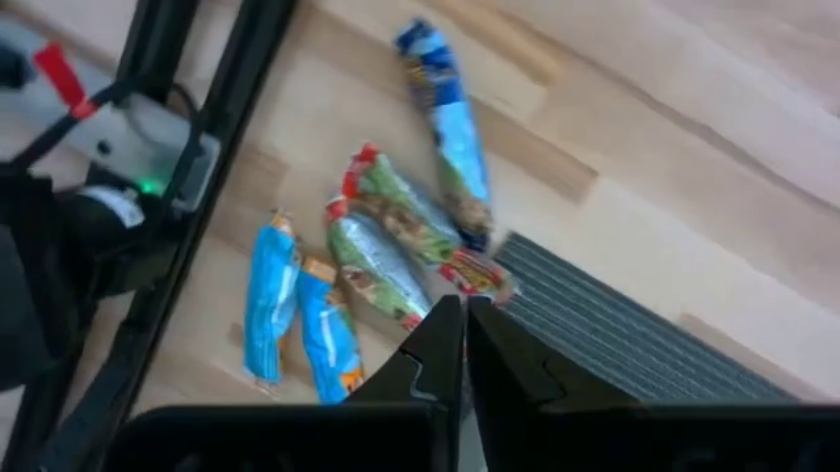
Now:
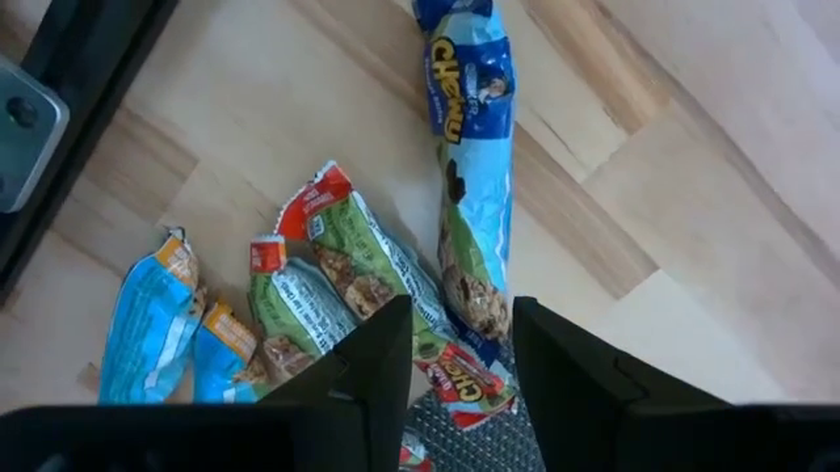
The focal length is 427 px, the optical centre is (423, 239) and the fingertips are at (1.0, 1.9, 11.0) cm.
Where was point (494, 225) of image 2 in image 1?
[464, 156]
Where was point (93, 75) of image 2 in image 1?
[230, 123]
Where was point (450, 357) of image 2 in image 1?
[462, 257]
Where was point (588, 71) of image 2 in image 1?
[511, 55]
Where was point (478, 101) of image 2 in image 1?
[438, 84]
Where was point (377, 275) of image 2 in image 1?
[404, 206]
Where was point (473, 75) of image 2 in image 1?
[433, 70]
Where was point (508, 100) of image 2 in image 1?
[456, 79]
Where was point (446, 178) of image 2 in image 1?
[432, 136]
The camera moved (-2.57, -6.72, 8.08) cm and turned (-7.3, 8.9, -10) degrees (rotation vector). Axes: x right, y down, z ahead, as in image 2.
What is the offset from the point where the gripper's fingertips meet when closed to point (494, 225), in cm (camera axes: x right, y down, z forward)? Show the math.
Match in image 1: (464, 156)
Lens distortion: small
With the camera's turn undone = (464, 156) rotated by (7.3, -8.9, 10) degrees = (417, 101)
Disparity in y = 101 - 225 = -124 px
Pixels from centre = 101 - 239 = -138 px
Depth = (focal length × move down - pixels from centre × move ahead) / disparity = (427 × (-6.72) - (-138) × 8.08) / (-124) = (-2869.44 - (-1115.04)) / (-124) = -1754.4 / (-124) = 14.1 cm
Right of the camera = (x - centre x) × depth / focal length = (494 - 423) × 14.1 / 427 = 2.3 cm
Down from the camera = (y - centre y) × depth / focal length = (225 - 239) × 14.1 / 427 = -0.5 cm
From the fingertips = (right, down, depth) - fingertips = (2.3, -0.5, 14.1) - (1.0, 1.9, 11.0) = (1.3, -2.4, 3.1) cm
Between the fingers? no
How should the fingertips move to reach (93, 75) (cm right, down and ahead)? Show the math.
Match in image 1: (230, 123)
Lens distortion: small
With the camera's turn undone = (230, 123) rotated by (7.3, -8.9, 10) degrees = (163, 6)
Disparity in x = 163 - 93 = 70 px
Pixels from centre = 163 - 423 = -260 px
Depth = (focal length × move right - pixels from centre × move ahead) / disparity = (427 × (-2.57) - (-260) × 8.08) / 70 = (-1097.39 - (-2100.8)) / 70 = 1003.41 / 70 = 14.3 cm
Right of the camera ≈ -11.2 cm
Down from the camera ≈ -5.6 cm
From the fingertips = (right, down, depth) - fingertips = (-11.2, -5.6, 14.3) - (1.0, 1.9, 11.0) = (-12.2, -7.5, 3.3) cm
Between the fingers? no
